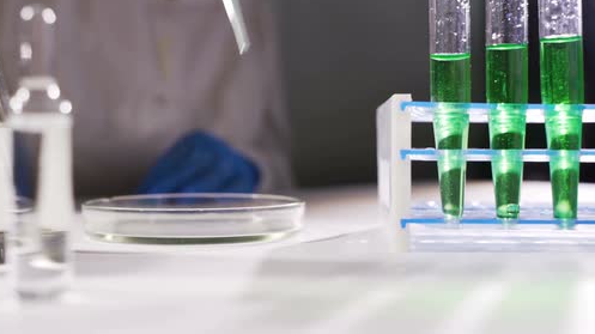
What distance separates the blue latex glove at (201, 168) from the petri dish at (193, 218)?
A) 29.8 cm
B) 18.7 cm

A) 29.8 cm

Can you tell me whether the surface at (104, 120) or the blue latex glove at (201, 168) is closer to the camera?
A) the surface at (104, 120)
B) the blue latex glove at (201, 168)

B) the blue latex glove at (201, 168)

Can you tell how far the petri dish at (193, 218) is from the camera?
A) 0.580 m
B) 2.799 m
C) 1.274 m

A) 0.580 m

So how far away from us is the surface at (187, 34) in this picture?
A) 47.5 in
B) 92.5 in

A) 47.5 in

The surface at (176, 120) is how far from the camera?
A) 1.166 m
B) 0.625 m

A) 1.166 m

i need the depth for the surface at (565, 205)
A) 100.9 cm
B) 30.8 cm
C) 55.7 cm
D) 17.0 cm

C) 55.7 cm

